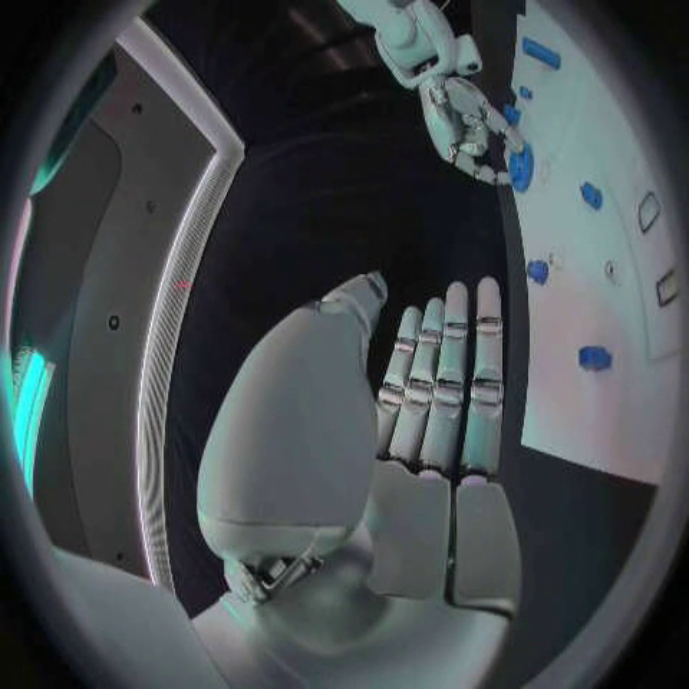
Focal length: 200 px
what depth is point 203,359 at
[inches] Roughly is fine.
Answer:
around 31 in
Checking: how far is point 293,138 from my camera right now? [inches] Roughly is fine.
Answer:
around 37 in
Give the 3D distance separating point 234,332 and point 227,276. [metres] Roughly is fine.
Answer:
around 0.27 m
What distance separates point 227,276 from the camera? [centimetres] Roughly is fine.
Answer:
around 83 cm
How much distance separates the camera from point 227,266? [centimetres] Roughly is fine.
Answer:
around 84 cm
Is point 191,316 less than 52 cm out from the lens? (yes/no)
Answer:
no
